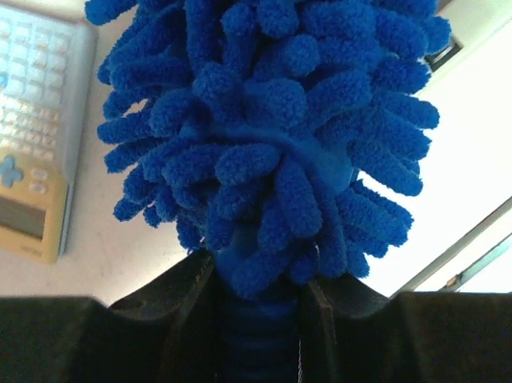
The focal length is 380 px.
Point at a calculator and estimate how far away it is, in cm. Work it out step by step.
Location: (17, 131)
Edge pixels: (0, 246), (35, 12)
Apparent size = √((35 − 0)² + (246 − 12)²) = 237 px
Real size ≈ 15.9 cm
Distance = focal length × real size ÷ apparent size = 380 × 15.9 ÷ 237 = 25.5 cm
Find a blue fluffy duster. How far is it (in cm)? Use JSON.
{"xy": [262, 122], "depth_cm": 9.4}
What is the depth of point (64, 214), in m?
0.26
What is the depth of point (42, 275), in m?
0.28
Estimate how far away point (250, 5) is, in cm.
9.0
